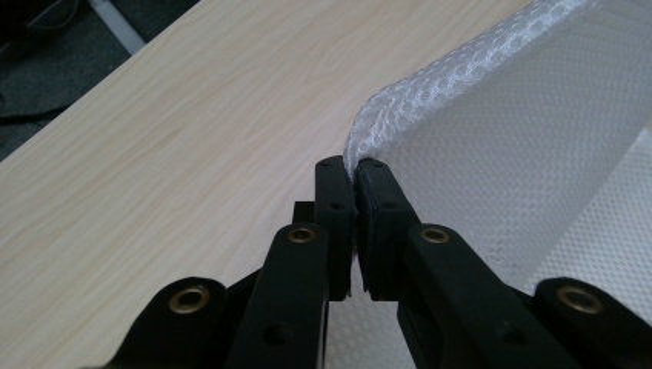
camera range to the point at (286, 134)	28.2 centimetres
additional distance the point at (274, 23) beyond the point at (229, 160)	4.5 centimetres
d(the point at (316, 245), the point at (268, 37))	30.0 centimetres
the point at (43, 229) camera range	28.8 centimetres
